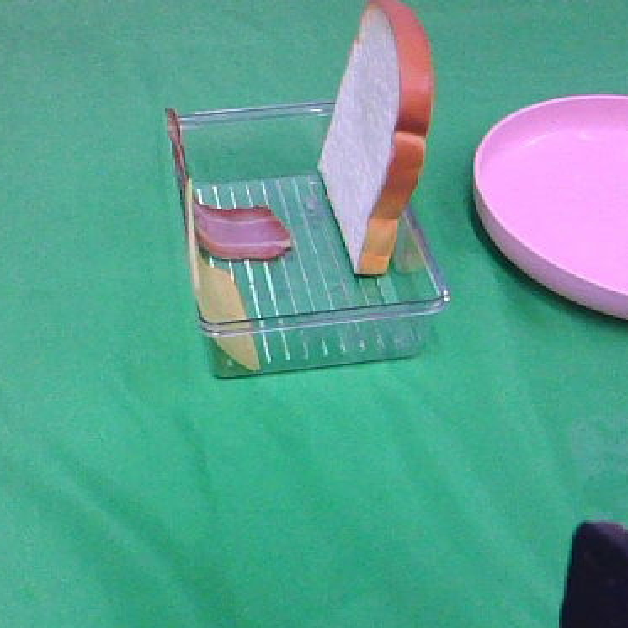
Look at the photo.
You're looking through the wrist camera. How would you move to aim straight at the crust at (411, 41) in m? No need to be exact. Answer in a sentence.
In the plane perpendicular to the gripper's axis, the tool must move to align with the crust at (411, 41) by 0.09 meters right and 0.08 meters up.
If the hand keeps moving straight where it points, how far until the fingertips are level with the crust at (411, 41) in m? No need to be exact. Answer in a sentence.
For the fingertips to be even with the crust at (411, 41), the arm must advance 0.36 meters.
